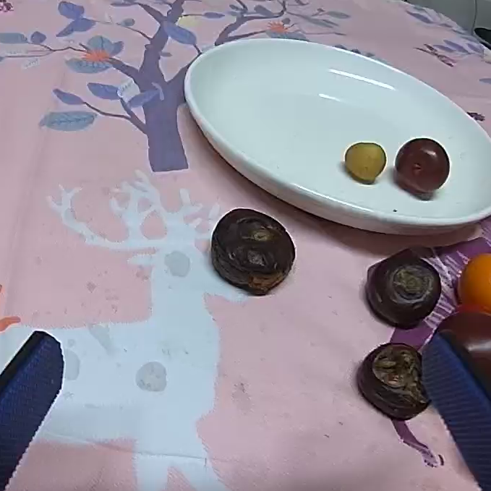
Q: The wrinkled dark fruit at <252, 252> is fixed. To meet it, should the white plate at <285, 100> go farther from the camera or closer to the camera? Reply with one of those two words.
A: closer
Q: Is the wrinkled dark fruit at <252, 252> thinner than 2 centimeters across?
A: nope
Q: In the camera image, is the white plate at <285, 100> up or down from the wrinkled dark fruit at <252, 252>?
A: up
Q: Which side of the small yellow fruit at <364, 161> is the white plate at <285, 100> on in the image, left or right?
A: left
